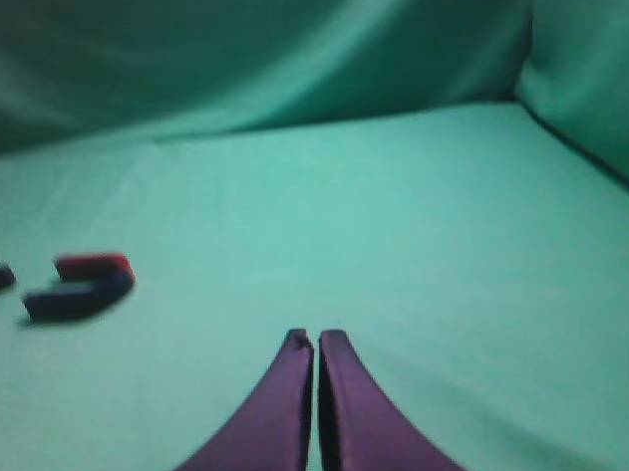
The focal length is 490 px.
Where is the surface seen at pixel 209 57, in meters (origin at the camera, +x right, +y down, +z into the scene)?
(-0.154, -0.263, 0.714)

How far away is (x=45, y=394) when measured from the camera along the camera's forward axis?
1.087 ft

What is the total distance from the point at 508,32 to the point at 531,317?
49.8 centimetres

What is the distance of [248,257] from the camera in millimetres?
434

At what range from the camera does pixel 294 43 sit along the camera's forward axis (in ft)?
2.312

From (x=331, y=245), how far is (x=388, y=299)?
87mm

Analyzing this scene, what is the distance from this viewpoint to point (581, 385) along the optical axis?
287 millimetres

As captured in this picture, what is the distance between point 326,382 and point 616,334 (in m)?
0.294

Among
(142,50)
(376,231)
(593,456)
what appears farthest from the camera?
(142,50)

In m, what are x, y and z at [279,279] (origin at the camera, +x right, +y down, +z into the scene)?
(-0.029, 0.036, 0.401)

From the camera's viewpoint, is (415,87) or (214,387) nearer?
(214,387)

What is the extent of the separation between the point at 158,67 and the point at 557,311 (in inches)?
24.93

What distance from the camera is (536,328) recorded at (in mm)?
326

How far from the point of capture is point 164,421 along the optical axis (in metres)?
0.301

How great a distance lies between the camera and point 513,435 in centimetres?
27.0

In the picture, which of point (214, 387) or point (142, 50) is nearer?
point (214, 387)

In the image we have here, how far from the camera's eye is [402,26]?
2.205 ft

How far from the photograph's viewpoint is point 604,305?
1.103 ft

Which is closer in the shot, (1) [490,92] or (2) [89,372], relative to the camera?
(2) [89,372]

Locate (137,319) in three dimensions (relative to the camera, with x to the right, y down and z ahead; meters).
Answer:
(-0.137, 0.065, 0.383)

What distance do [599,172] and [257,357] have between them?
39.1 centimetres

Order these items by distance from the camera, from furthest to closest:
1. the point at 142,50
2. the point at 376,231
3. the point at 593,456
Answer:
1. the point at 142,50
2. the point at 376,231
3. the point at 593,456

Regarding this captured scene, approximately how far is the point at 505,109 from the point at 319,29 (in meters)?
0.282
